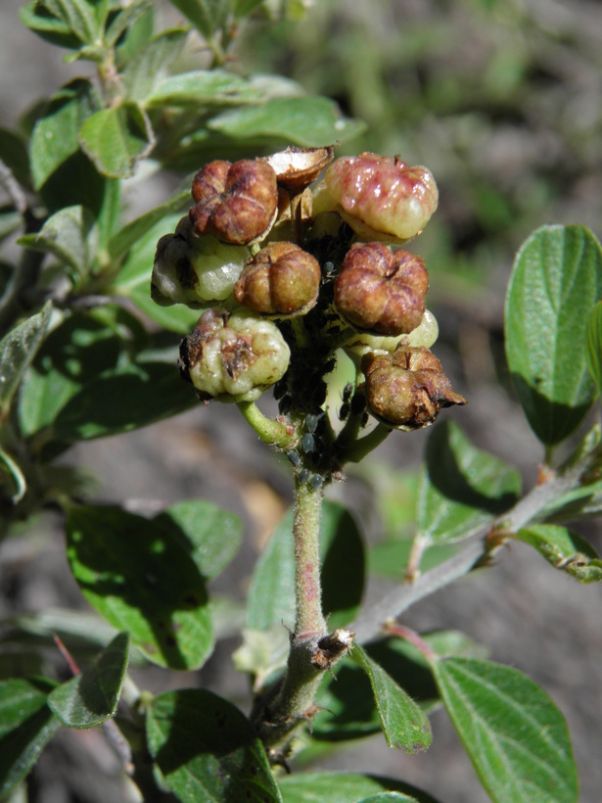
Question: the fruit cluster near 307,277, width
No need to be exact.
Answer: 1 inch wide.

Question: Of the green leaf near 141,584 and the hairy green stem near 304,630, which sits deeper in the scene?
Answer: The green leaf is the farther one.

